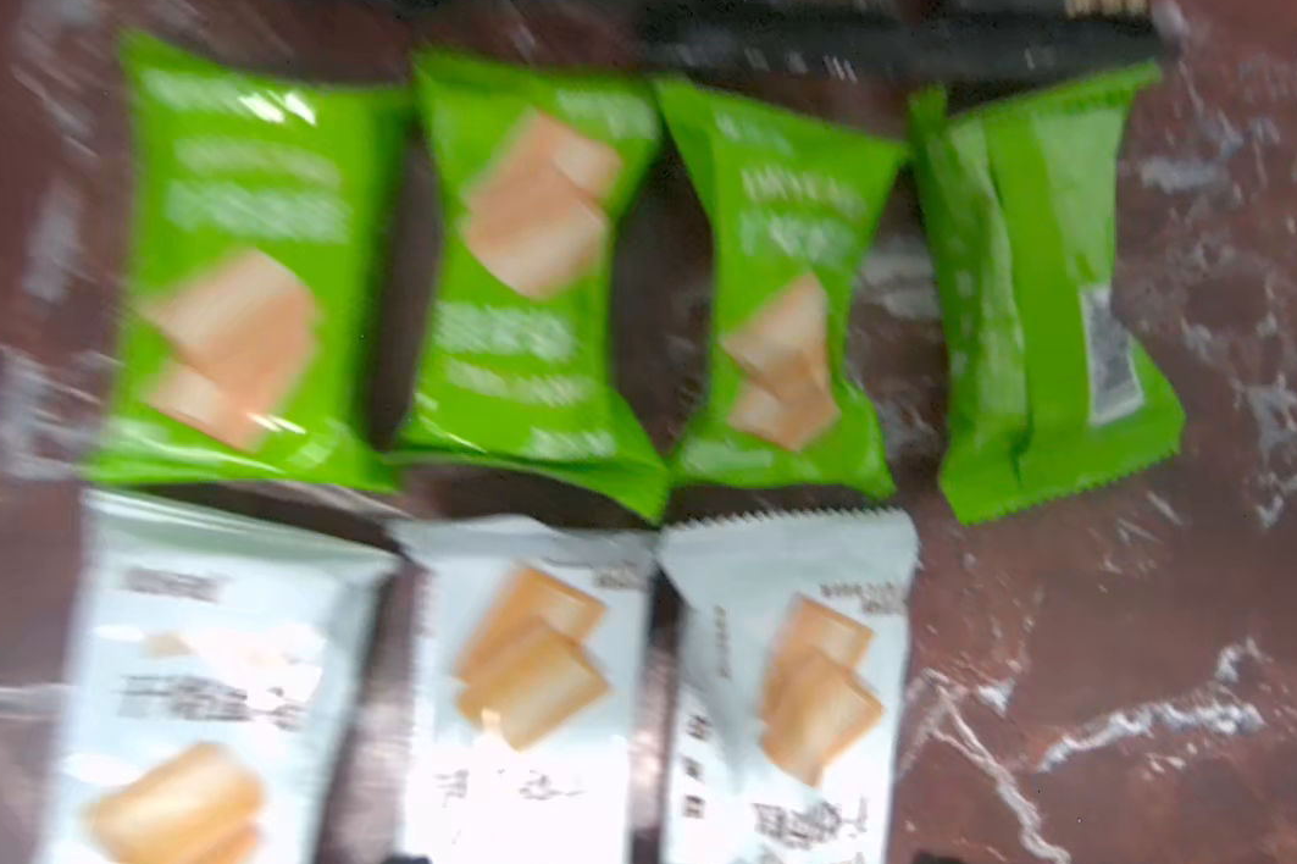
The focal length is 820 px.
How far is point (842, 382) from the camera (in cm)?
16.0
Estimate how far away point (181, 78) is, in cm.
14.6
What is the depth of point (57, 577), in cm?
16.1
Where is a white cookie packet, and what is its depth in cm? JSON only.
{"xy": [535, 597], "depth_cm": 15.7}
